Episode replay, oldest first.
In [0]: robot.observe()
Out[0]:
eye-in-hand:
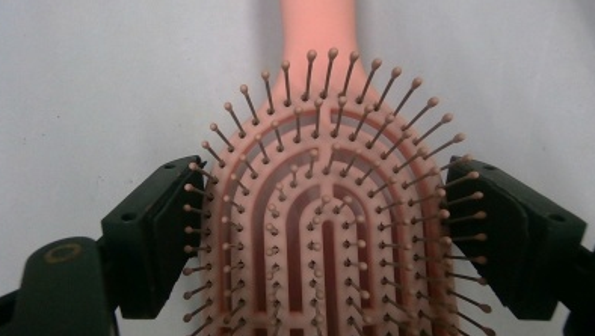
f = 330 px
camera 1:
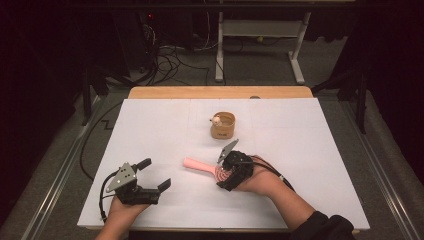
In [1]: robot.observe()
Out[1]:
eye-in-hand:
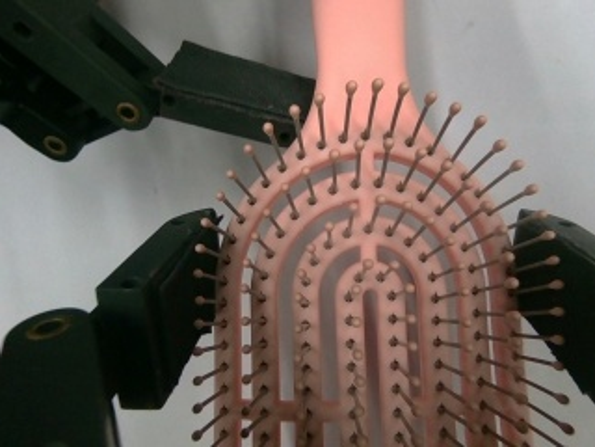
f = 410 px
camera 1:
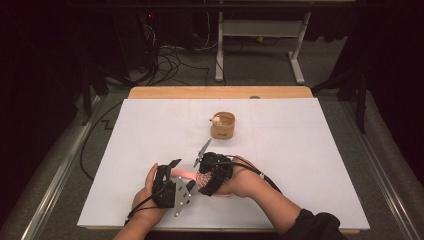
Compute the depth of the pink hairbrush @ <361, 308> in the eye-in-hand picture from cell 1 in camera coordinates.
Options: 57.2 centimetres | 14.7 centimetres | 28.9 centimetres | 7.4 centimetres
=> 7.4 centimetres
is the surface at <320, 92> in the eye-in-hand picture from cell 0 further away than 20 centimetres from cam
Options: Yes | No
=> No
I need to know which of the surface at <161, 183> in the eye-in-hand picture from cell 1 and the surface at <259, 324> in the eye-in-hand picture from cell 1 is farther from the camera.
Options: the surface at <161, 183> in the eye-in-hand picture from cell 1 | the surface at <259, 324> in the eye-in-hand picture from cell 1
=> the surface at <161, 183> in the eye-in-hand picture from cell 1
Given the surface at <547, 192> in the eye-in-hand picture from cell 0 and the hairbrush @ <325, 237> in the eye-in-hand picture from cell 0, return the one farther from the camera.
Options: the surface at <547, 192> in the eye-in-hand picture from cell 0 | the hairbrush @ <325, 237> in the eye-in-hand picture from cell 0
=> the surface at <547, 192> in the eye-in-hand picture from cell 0
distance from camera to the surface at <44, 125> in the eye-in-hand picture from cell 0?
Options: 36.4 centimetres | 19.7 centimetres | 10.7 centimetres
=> 10.7 centimetres
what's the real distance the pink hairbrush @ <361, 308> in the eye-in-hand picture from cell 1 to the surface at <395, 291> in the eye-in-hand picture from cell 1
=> 0.7 centimetres
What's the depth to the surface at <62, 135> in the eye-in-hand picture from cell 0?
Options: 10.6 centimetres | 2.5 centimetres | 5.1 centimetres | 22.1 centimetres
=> 10.6 centimetres
